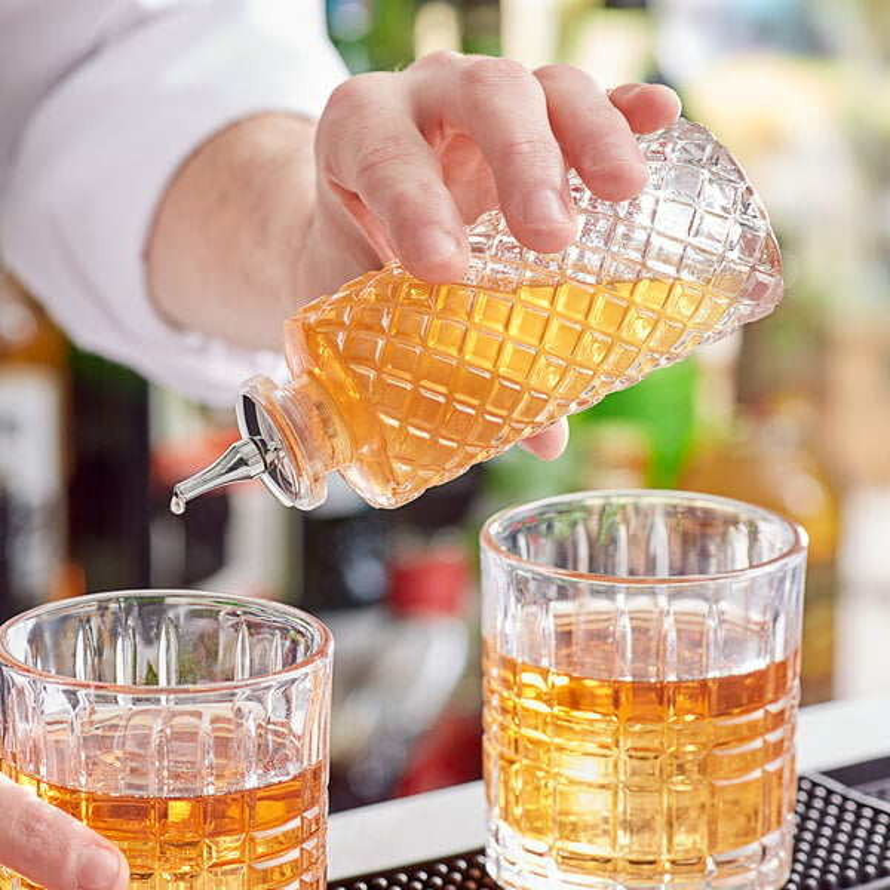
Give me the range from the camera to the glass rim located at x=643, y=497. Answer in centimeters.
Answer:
Approximately 66.7cm.
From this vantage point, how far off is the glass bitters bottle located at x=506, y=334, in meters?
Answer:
That's 0.606m.
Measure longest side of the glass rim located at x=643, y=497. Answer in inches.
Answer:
Probably 3.3in.
